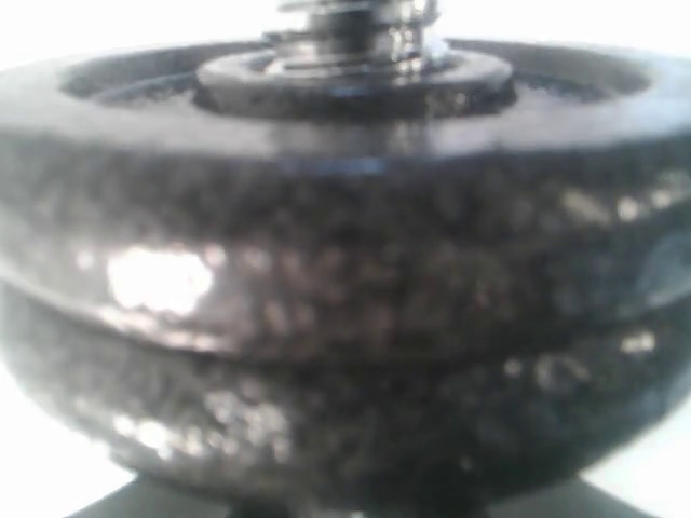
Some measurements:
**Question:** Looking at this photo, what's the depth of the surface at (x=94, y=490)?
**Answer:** ~21.3 cm

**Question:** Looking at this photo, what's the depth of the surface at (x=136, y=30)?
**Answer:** ~22.7 cm

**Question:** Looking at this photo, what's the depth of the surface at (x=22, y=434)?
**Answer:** ~21.9 cm

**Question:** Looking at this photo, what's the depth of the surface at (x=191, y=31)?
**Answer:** ~22.3 cm

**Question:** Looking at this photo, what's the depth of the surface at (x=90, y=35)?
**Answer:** ~23.0 cm

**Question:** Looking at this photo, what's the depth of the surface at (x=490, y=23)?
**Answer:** ~20.8 cm

